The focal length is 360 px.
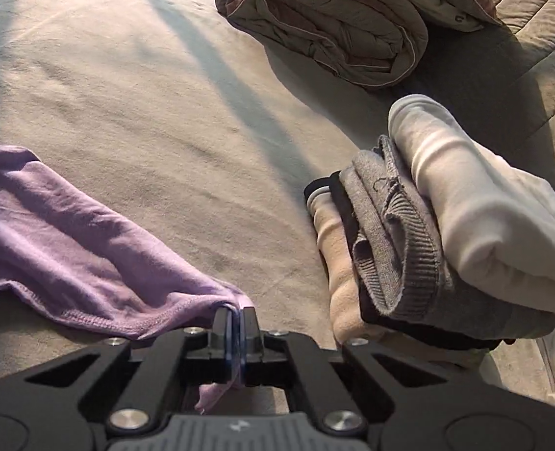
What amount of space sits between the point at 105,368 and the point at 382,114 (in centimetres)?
74.4

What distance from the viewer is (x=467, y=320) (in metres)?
0.205

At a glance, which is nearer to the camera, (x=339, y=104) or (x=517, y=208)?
(x=517, y=208)

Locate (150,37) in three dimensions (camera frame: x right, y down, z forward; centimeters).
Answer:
(-17.2, -26.6, 44.1)

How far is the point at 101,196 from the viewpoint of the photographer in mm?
224

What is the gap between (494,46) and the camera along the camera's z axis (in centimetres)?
71.1

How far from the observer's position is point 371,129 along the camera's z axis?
23.69 inches

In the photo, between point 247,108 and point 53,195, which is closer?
point 53,195

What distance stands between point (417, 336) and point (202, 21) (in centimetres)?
63.7

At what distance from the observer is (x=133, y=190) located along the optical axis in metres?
0.242

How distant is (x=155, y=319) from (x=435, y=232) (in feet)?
0.529

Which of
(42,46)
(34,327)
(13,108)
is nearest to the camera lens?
(34,327)

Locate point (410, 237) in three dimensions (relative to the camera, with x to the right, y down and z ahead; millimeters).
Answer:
(70, 6, 184)

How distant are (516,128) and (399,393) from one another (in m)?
0.752

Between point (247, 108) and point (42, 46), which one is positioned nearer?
point (42, 46)

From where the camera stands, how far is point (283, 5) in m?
0.715

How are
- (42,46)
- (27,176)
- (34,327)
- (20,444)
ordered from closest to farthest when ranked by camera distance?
(20,444)
(34,327)
(27,176)
(42,46)

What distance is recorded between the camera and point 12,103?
229 millimetres

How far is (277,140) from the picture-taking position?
0.399 m

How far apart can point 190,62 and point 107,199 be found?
0.295 meters

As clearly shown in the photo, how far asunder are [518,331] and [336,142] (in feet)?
1.101

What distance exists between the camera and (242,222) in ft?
0.927

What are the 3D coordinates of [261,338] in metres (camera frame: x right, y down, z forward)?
(-0.004, 0.033, 0.104)
